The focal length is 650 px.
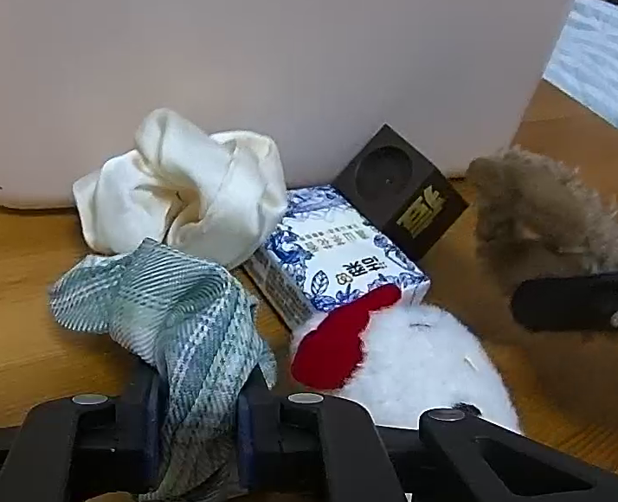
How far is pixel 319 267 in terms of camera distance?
0.217m

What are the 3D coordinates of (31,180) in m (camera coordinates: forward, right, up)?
(0.218, -0.100, 0.025)

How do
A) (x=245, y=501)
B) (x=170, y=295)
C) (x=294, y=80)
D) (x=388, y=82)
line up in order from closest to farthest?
(x=170, y=295) → (x=245, y=501) → (x=294, y=80) → (x=388, y=82)

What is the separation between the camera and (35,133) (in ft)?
0.671

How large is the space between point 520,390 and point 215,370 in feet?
0.464

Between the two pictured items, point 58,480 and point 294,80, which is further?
point 294,80

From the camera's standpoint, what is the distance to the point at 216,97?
221 mm

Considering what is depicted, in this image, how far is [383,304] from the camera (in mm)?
176

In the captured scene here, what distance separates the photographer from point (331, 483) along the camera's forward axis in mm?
80

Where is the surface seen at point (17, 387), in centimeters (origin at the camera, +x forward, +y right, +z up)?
(17.4, -8.5, -4.1)

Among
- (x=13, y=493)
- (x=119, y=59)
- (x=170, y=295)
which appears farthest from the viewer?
(x=119, y=59)

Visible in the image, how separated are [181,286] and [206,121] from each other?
0.106 m

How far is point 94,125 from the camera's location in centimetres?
21.1

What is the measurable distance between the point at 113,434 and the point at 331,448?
0.037 m

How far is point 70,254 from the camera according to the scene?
22.3cm

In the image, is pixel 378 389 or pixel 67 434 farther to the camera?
pixel 378 389

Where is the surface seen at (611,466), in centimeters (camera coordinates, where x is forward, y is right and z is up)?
(20.5, 11.0, -7.6)

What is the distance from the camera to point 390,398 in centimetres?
14.8

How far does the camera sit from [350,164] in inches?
10.26

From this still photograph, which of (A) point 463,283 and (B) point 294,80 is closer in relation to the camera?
(B) point 294,80

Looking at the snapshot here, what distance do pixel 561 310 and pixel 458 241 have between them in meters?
0.091

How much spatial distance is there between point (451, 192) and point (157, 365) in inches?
6.29

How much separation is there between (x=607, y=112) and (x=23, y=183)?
19.62 inches
